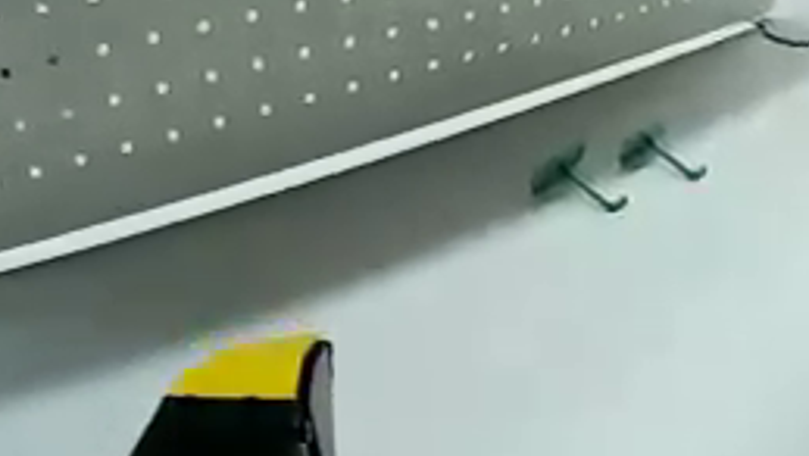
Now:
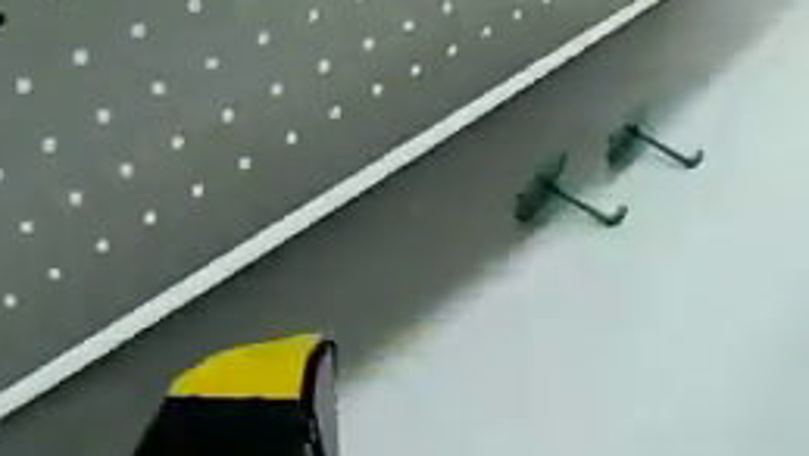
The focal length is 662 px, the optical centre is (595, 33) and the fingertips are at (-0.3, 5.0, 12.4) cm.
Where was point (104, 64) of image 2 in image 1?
out of view
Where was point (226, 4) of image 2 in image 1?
out of view
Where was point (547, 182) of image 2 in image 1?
[562, 166]
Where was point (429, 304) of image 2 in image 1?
[436, 249]
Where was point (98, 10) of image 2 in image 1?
out of view
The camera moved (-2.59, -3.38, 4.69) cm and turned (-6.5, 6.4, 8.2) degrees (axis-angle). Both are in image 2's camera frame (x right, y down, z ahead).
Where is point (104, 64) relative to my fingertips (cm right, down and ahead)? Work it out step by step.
In image 1: out of view, so can't triangulate
Depth ≈ 19.5 cm
Right of the camera ≈ -18.1 cm
Down from the camera ≈ 1.1 cm
Offset = (right, down, depth) - fingertips = (-18.1, 1.1, 19.5) - (-0.3, 5.0, 12.4) = (-17.8, -3.9, 7.1) cm
Between the fingers? no
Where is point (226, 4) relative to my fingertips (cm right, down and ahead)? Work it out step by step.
In image 1: out of view, so can't triangulate
Depth ≈ 23.4 cm
Right of the camera ≈ -14.7 cm
Down from the camera ≈ -1.2 cm
Offset = (right, down, depth) - fingertips = (-14.7, -1.2, 23.4) - (-0.3, 5.0, 12.4) = (-14.4, -6.2, 11.0) cm
Between the fingers? no
